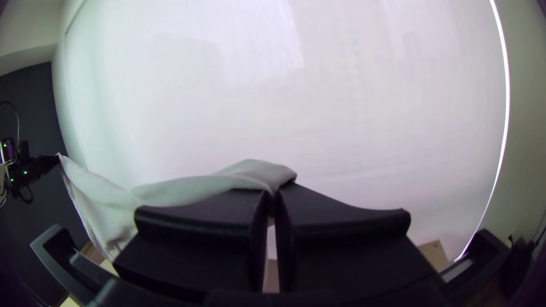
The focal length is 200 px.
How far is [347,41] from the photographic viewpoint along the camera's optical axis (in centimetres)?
32.2

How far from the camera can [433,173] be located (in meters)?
0.341

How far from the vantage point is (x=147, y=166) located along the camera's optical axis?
0.555 meters

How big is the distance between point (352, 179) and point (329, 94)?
194mm

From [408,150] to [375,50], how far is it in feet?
0.726

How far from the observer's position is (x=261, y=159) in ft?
1.421

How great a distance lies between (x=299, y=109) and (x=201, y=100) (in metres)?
0.225

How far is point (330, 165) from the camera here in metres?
0.400

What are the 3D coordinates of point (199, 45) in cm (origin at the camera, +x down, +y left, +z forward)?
(-19.4, 16.6, 39.6)

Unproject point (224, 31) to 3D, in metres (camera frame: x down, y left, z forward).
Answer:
(-0.211, 0.102, 0.373)

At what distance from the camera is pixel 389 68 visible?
1.033ft

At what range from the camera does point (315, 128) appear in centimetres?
38.6

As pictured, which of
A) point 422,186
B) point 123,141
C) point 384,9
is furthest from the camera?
point 123,141

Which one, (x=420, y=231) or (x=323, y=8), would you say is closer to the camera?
(x=323, y=8)

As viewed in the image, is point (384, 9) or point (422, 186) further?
point (422, 186)

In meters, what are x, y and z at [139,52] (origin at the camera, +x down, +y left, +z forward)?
(-0.227, 0.390, 0.443)

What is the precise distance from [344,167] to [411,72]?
24.7cm

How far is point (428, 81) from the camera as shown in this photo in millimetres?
296

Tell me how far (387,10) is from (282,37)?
223mm

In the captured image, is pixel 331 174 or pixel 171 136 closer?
pixel 331 174

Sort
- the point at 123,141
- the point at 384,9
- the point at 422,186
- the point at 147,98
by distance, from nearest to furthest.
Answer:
1. the point at 384,9
2. the point at 422,186
3. the point at 147,98
4. the point at 123,141

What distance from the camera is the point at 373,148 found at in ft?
1.204

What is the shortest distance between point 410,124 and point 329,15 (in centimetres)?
27.3
